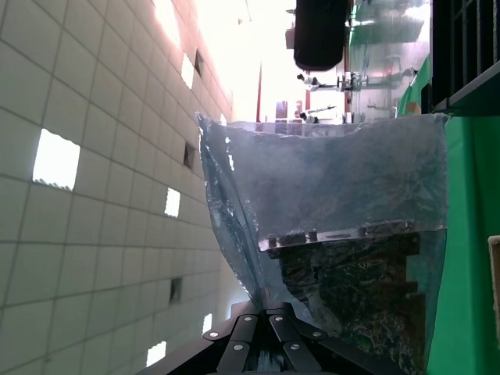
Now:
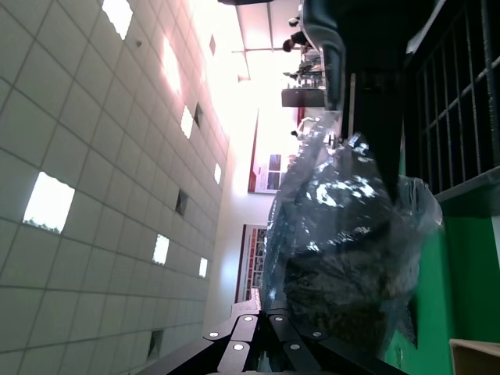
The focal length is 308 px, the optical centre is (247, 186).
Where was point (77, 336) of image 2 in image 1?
[101, 285]
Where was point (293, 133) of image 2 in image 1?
[299, 76]
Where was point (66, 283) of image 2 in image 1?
[84, 238]
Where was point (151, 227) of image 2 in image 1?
[160, 181]
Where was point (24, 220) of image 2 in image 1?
[34, 179]
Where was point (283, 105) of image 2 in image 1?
[288, 46]
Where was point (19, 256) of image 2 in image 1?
[34, 214]
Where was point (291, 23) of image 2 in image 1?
out of view
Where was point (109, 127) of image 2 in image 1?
[107, 80]
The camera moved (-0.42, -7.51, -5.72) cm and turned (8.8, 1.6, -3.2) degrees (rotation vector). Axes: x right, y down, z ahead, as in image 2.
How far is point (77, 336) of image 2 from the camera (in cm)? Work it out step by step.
Match in image 1: (101, 285)
Lens distortion: small
Without the rotation = (101, 285) rotated by (-8.8, -1.6, 3.2) degrees = (73, 333)
Shift in x = 73 − 77 = -4 px, too small to triangulate
Depth ≈ 377.1 cm
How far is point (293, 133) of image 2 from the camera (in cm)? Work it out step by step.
Match in image 1: (299, 76)
Lens distortion: small
Without the rotation = (299, 76) rotated by (-8.8, -1.6, 3.2) degrees = (293, 130)
Shift in y = 130 − 133 = -3 px, too small to triangulate
Depth ≈ 867.9 cm
